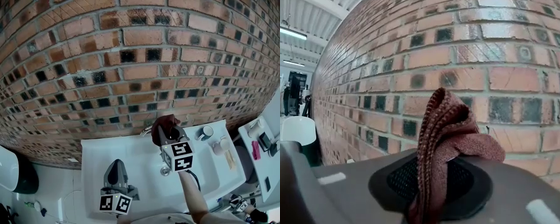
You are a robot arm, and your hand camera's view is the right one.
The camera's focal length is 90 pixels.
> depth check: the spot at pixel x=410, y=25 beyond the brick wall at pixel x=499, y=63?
yep
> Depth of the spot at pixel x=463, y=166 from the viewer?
about 6.9 centimetres
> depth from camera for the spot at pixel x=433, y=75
about 20.1 centimetres
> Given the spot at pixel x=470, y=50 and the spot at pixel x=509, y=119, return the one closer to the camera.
the spot at pixel x=509, y=119
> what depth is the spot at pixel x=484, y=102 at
about 15.2 centimetres
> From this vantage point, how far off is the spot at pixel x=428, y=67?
about 20.8 centimetres
